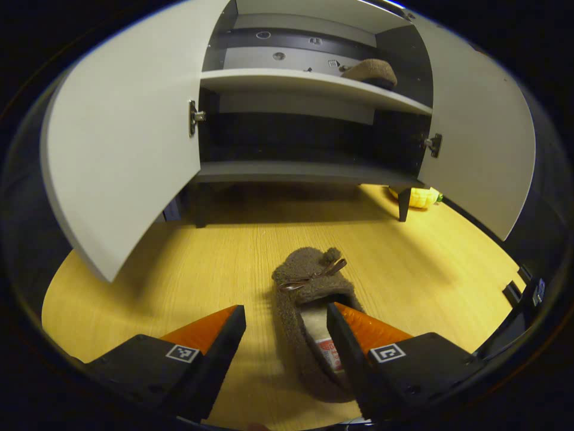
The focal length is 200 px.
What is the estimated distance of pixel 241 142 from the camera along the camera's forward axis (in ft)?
1.731

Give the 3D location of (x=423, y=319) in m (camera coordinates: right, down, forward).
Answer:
(0.204, 0.175, 0.190)

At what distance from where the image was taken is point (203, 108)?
1.020ft

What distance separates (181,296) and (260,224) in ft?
0.736

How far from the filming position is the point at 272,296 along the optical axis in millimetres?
242

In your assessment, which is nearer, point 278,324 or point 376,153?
point 278,324

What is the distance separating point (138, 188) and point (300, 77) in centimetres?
28.7

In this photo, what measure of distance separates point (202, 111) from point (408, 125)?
480mm

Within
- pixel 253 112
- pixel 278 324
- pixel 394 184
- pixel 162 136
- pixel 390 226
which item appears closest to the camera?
pixel 162 136

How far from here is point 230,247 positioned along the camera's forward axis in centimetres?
32.4

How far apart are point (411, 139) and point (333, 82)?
0.262 metres

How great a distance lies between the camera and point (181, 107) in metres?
0.183

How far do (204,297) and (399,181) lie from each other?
0.423 m

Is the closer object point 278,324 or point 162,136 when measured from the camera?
point 162,136

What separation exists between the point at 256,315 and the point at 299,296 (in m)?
0.083

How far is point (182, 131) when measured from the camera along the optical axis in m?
0.205

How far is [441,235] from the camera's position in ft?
1.254

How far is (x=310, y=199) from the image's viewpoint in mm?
503

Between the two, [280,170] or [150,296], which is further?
[280,170]

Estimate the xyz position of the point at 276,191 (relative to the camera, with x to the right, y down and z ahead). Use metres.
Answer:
(-0.029, -0.075, 0.529)

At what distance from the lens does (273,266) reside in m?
0.292

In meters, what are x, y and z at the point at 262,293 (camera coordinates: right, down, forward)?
(-0.034, 0.123, 0.245)

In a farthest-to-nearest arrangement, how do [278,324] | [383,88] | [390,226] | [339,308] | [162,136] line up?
[390,226], [383,88], [278,324], [162,136], [339,308]
